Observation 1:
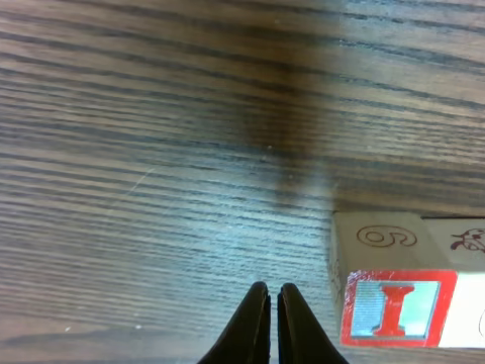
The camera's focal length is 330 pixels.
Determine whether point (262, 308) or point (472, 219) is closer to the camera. point (262, 308)
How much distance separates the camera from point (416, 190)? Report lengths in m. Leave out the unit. 0.105
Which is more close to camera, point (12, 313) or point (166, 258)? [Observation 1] point (166, 258)
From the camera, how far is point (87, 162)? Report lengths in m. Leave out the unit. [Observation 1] 0.115
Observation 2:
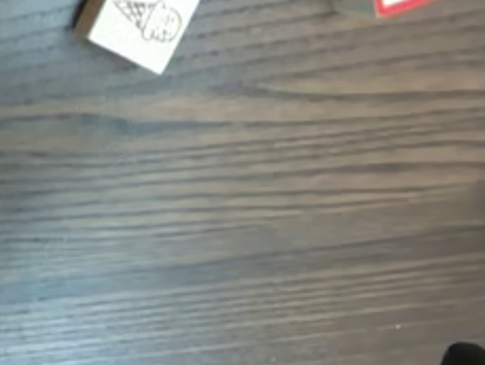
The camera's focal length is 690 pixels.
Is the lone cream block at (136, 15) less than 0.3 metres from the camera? yes
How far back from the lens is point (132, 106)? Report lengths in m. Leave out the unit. 0.265
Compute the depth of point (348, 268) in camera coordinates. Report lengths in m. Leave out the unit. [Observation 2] 0.324
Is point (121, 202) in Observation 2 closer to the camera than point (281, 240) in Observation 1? no
